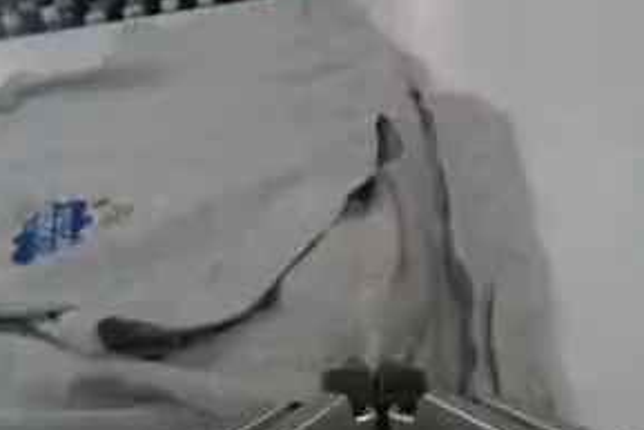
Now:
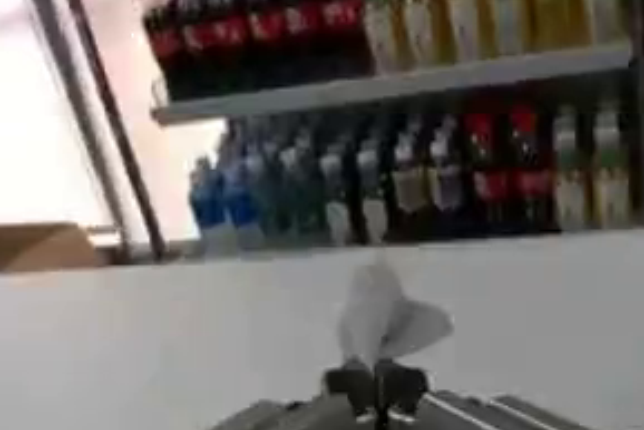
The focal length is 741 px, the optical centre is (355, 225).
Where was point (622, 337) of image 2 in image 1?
[361, 41]
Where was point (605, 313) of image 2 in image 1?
[347, 30]
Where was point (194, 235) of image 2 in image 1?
out of view
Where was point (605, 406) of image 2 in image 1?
[347, 78]
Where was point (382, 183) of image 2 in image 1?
hidden
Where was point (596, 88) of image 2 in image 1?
out of view
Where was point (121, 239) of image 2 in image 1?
out of view
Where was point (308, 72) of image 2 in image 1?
out of view
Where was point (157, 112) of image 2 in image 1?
out of view
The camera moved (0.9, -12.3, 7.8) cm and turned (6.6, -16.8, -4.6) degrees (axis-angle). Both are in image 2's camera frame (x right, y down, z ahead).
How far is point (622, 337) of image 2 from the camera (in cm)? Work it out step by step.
Same point in image 1: (361, 41)
Lens distortion: small
Corrected for the turn = (361, 41) rotated by (-6.6, 16.8, 4.6) degrees = (595, 133)
Parallax in y = 133 - 337 = -204 px
Pixels from centre = 133 - 225 = -92 px
Depth = (focal length · move down - pixels from centre · move ahead) / parallax = (741 · (-12.3) - (-92) · 7.8) / (-204) = (-9114.3 - (-717.6)) / (-204) = -8396.7 / (-204) = 41.2 cm
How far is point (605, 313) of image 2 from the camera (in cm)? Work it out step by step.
Same point in image 1: (347, 30)
Lens distortion: small
Corrected for the turn = (347, 30) rotated by (-6.6, 16.8, 4.6) degrees = (580, 122)
Parallax in y = 122 - 313 = -191 px
Pixels from centre = 122 - 225 = -103 px
Depth = (focal length · move down - pixels from centre · move ahead) / parallax = (741 · (-12.3) - (-103) · 7.8) / (-191) = (-9114.3 - (-803.4)) / (-191) = -8310.9 / (-191) = 43.5 cm
